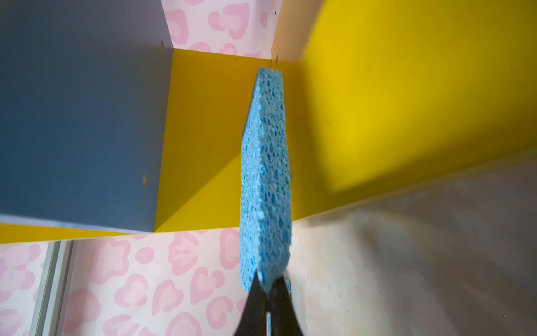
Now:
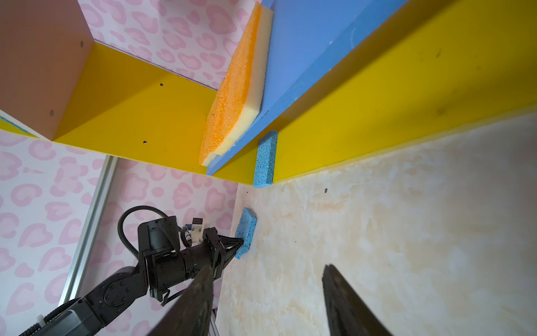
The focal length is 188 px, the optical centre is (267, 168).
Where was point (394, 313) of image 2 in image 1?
out of view
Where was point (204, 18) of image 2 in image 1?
out of view
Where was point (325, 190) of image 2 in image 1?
out of view
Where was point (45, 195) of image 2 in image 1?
out of view
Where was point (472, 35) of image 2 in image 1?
out of view
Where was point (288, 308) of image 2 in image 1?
out of view
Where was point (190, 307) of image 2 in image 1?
on the gripper
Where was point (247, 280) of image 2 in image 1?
out of view
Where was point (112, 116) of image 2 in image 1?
out of view
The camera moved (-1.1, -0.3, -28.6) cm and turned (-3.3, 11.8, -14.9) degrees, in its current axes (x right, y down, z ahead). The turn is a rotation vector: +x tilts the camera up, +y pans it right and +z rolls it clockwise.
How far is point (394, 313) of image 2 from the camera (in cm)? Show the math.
Same point in image 1: out of view, so can't triangulate
Estimated depth ≈ 17.0 cm
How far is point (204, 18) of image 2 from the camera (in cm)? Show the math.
Same point in image 1: out of view, so can't triangulate
Estimated depth ≈ 46.3 cm
